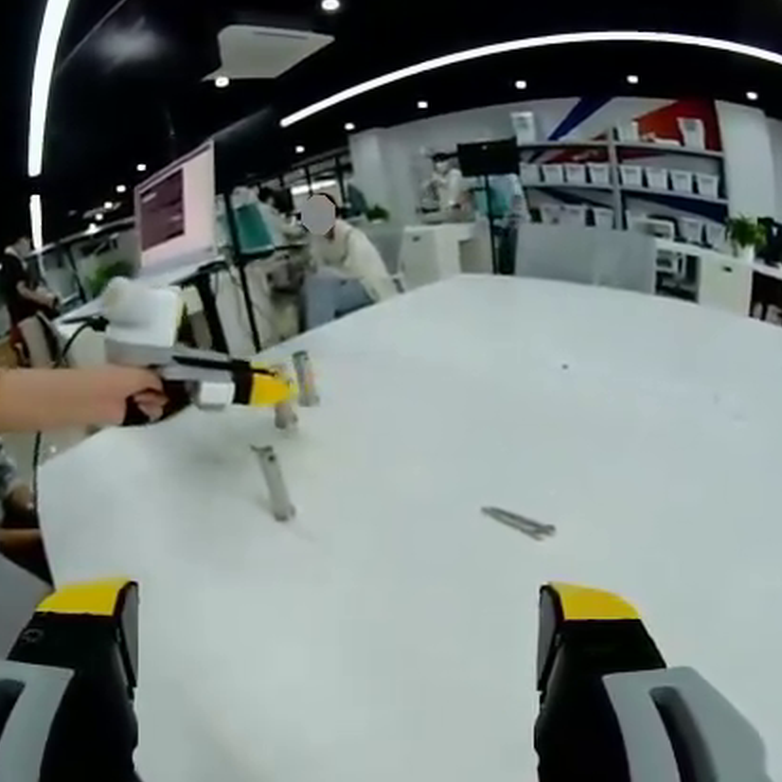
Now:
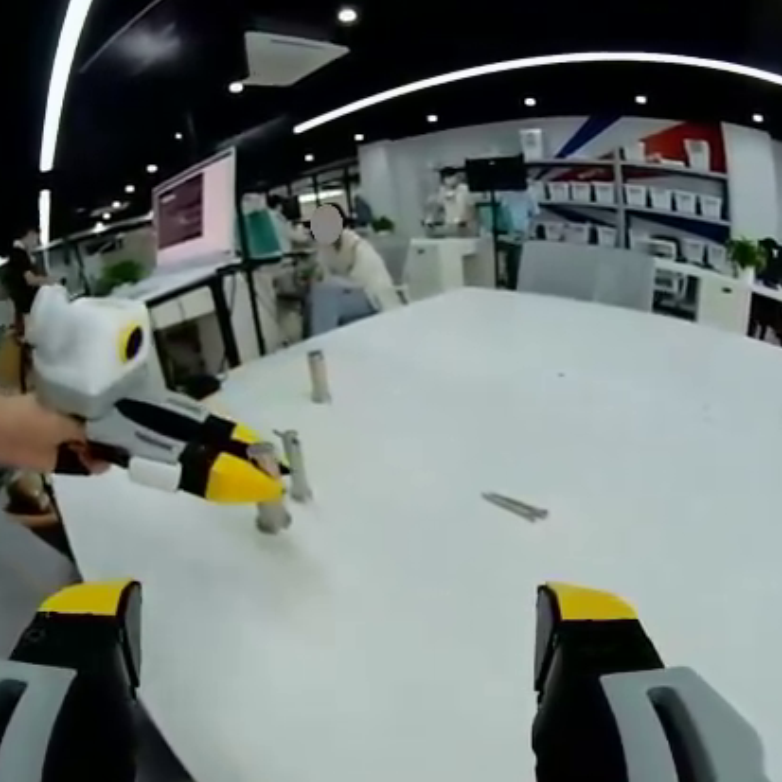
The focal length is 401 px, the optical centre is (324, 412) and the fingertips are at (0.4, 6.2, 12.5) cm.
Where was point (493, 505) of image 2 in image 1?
[495, 520]
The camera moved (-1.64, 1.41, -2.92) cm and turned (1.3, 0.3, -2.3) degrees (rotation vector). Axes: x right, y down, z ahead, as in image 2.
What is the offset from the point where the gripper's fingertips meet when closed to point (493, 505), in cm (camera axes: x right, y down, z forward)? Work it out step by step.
Match in image 1: (495, 520)
Lens distortion: significant, but it mostly cancels in the depth
Corrected for the turn = (495, 520) rotated by (-1.3, -0.3, 2.3) degrees = (489, 536)
Parallax in y = 536 - 505 = 31 px
Pixels from centre = 536 - 412 = 124 px
Depth = (focal length * move down - pixels from centre * move ahead) / parallax = (401 * 1.41 - 124 * (-2.92)) / 31 = (565.41 - (-362.08)) / 31 = 927.49 / 31 = 29.9 cm
Right of the camera ≈ 13.7 cm
Down from the camera ≈ 7.5 cm
From the fingertips = (right, down, depth) - fingertips = (13.7, 7.5, 29.9) - (0.4, 6.2, 12.5) = (13.3, 1.3, 17.4) cm
Between the fingers? no
